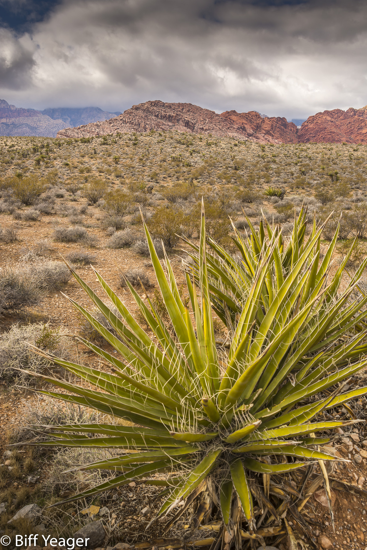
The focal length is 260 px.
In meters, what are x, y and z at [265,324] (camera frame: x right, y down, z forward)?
(0.48, 0.29, 1.54)

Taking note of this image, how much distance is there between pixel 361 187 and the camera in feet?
65.0

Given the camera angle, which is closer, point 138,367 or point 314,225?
point 138,367

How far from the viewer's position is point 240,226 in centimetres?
1120

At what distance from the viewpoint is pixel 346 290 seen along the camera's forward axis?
1.78m

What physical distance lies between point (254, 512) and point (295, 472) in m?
0.34

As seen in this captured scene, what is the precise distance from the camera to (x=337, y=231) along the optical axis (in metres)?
2.32

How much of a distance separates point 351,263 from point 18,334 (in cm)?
802

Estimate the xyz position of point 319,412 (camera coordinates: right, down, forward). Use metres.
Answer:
(0.70, 0.71, 1.34)

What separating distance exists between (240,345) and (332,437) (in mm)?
559

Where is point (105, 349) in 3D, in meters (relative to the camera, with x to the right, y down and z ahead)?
(-1.28, 1.21, 4.25)

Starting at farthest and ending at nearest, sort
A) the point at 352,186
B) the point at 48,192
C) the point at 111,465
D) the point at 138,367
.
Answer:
the point at 352,186
the point at 48,192
the point at 138,367
the point at 111,465

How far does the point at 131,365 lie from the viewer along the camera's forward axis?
1.68 m

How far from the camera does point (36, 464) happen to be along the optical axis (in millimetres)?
2334

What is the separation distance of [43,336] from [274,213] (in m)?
12.6

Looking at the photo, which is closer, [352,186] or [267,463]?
[267,463]

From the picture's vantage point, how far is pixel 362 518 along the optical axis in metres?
1.67

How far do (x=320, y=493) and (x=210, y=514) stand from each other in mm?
782

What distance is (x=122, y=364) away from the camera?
67.8 inches

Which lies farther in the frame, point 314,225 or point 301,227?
point 301,227

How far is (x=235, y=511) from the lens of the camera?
140 centimetres

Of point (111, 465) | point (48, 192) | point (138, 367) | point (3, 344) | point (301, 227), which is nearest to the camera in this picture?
point (111, 465)

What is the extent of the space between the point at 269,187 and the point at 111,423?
19.6 metres
